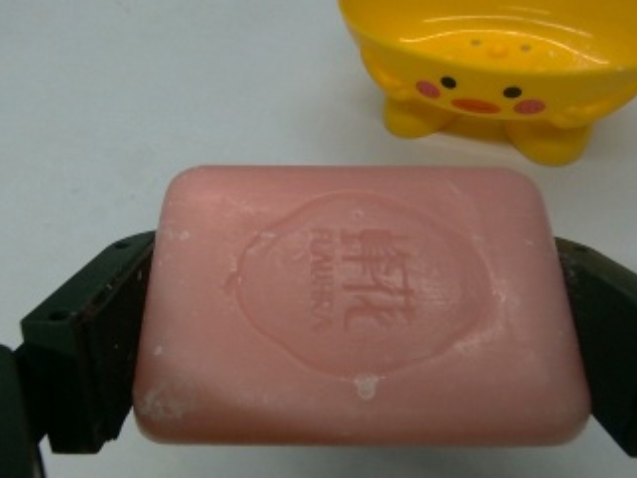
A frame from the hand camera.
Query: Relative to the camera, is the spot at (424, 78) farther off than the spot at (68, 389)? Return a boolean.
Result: true
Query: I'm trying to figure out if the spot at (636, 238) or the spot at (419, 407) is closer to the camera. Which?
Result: the spot at (419, 407)
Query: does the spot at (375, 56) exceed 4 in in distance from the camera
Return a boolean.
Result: true
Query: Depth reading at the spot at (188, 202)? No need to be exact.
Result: 3 in
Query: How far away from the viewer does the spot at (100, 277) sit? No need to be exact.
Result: 3 in
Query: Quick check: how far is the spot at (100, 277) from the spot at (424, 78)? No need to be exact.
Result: 5 in
